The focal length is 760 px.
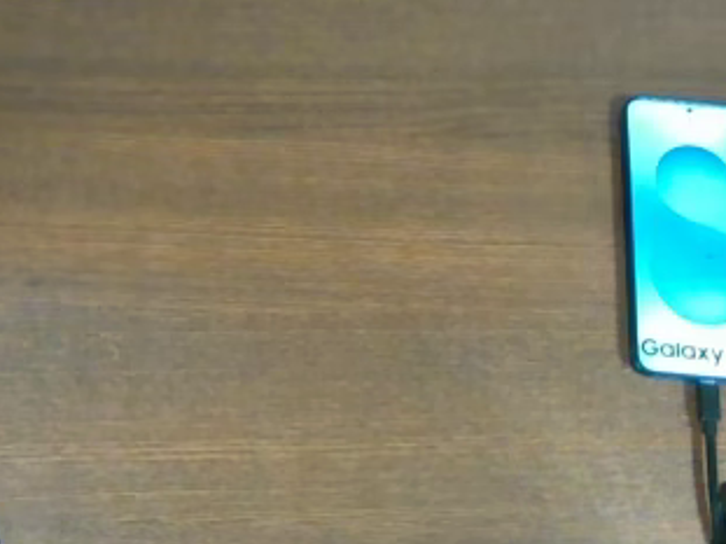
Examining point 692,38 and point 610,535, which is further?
point 692,38

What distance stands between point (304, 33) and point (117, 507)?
10.52 inches

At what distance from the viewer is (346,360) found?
36.7cm

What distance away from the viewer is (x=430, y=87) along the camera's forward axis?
423mm

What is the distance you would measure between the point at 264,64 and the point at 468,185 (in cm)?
13.1

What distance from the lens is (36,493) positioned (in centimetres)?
33.5

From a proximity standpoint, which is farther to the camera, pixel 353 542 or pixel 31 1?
pixel 31 1

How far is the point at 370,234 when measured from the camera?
1.279 feet

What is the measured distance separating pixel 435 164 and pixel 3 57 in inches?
9.47

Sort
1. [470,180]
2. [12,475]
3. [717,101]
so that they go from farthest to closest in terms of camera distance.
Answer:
[717,101]
[470,180]
[12,475]

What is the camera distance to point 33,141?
0.392 metres

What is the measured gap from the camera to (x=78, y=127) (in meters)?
0.397

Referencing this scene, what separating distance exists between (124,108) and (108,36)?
48 mm

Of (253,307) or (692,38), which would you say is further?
(692,38)

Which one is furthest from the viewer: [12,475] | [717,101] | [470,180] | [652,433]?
[717,101]

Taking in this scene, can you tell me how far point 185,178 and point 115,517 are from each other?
168 mm

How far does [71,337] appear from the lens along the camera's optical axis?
0.360m

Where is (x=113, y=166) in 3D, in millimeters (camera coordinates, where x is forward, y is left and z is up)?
(391, 129, 54)

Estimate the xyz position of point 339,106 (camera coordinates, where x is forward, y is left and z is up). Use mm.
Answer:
(414, 13, 90)

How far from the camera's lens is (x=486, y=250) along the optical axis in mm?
392

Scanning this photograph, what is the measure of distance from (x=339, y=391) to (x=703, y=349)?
0.181 meters

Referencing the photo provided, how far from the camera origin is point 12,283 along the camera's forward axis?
0.366 meters

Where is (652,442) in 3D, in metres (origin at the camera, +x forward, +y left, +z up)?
(0.366, -0.140, -0.082)
